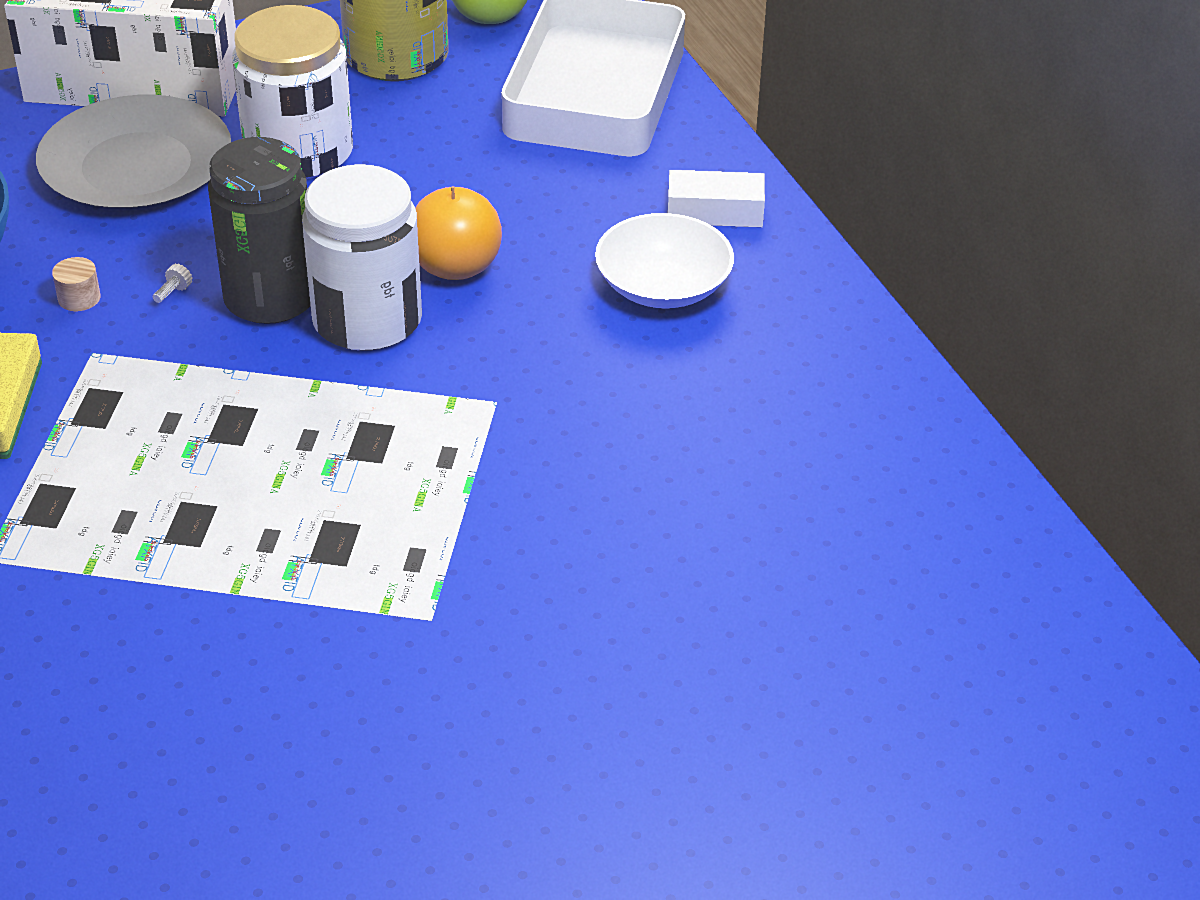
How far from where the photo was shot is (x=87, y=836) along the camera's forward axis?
122.6 centimetres

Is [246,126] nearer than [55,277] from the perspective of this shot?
No

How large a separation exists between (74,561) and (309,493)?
6.30 inches

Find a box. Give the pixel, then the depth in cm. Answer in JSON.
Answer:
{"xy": [718, 197], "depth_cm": 163.5}

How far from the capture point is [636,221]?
5.290 feet

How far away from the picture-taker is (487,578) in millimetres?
1378

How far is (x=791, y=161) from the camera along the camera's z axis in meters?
2.147

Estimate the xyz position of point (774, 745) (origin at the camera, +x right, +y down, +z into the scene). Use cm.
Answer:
(10.5, 17.8, 128.2)

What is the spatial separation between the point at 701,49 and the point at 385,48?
1.779 m

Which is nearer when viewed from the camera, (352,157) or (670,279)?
(670,279)

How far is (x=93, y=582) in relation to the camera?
53.97 inches

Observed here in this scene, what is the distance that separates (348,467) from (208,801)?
28.8 centimetres

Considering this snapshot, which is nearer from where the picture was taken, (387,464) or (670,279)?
(387,464)

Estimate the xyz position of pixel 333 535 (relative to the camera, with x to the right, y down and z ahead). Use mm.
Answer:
(-176, 56, 1404)

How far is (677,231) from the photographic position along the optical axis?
161.8 centimetres

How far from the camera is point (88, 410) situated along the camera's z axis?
1.489m

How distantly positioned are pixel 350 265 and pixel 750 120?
1.939 m

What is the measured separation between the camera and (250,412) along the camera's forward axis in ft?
4.888
